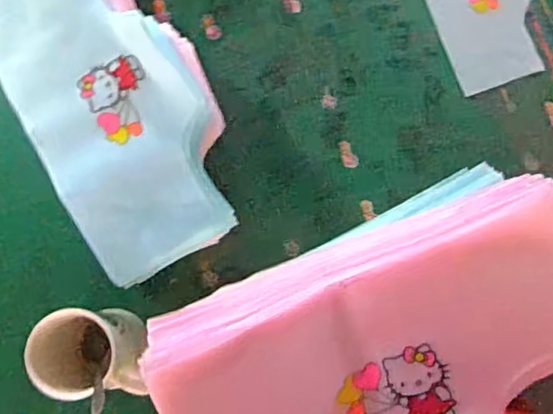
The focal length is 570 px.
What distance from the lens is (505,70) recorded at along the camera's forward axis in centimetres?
67.7

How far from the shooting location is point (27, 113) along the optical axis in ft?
1.981

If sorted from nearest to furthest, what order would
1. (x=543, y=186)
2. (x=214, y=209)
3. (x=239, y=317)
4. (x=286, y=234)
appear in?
(x=543, y=186) < (x=239, y=317) < (x=214, y=209) < (x=286, y=234)

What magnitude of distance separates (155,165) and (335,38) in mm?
279

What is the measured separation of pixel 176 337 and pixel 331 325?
0.381 feet

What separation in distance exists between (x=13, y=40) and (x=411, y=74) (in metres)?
0.428

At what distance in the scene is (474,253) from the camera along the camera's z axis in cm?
39.6

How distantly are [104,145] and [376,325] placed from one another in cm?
33.9

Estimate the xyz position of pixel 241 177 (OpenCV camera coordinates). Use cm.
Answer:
(-3.9, -3.3, 68.2)

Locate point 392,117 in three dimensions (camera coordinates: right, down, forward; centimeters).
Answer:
(14.0, -10.6, 68.2)

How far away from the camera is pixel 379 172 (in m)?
0.671

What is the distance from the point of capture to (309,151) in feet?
2.247

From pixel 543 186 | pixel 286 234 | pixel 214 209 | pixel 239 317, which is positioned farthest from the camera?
pixel 286 234

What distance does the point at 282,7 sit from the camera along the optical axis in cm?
72.4

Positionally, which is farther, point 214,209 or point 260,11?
point 260,11

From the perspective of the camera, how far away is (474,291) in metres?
0.399

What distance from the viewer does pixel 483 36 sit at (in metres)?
0.692

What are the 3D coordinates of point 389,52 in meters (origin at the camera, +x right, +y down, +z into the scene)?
(0.138, -0.185, 0.697)

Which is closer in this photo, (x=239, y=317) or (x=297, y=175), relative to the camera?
(x=239, y=317)

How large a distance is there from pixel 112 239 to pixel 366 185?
28.9 cm

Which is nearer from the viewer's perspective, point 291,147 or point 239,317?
point 239,317

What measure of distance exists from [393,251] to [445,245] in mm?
38

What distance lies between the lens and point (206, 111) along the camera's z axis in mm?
612
